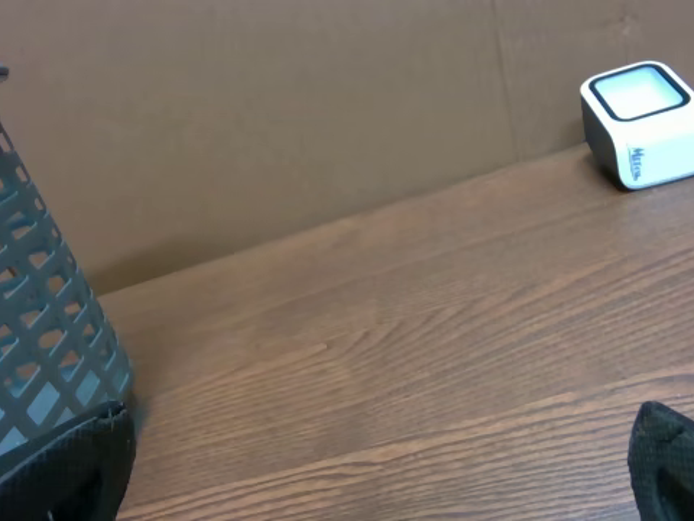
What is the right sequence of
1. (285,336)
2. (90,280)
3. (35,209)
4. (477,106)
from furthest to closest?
1. (90,280)
2. (477,106)
3. (285,336)
4. (35,209)

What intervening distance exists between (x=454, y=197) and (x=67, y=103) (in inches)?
19.44

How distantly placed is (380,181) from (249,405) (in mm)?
354

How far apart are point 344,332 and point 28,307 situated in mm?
231

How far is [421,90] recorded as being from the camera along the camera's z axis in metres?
0.569

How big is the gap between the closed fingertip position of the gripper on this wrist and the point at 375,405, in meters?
0.246

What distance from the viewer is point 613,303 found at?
331 mm

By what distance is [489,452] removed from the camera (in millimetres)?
268

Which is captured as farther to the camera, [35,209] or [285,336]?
[285,336]

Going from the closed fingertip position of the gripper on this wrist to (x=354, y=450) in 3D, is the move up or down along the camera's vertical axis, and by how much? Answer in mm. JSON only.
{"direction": "down", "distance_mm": 89}

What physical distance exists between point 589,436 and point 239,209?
0.518 meters

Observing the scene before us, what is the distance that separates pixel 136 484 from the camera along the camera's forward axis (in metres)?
0.348

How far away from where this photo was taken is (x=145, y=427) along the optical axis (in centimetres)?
40.0

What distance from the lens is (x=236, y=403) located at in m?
0.386

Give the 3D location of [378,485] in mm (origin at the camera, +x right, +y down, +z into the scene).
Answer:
(19, 133, 276)

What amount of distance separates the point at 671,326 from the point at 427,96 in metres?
0.387

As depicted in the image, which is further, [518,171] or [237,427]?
[518,171]

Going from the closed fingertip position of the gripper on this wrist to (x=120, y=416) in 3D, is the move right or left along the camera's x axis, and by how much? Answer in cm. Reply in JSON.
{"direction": "left", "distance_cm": 4.8}

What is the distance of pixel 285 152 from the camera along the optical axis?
0.614 metres

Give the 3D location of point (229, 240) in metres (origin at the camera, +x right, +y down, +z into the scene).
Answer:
(-0.166, -0.028, 0.677)

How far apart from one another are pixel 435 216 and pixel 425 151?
10.5cm

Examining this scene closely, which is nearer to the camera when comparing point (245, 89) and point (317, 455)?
point (317, 455)

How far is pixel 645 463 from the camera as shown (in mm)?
78

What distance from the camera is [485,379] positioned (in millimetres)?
314

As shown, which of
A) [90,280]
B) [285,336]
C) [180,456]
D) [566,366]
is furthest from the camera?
[90,280]

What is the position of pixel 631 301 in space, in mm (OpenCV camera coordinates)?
(206, 30, 327)

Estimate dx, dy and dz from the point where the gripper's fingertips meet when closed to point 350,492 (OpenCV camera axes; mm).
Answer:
(-2, 104, 183)
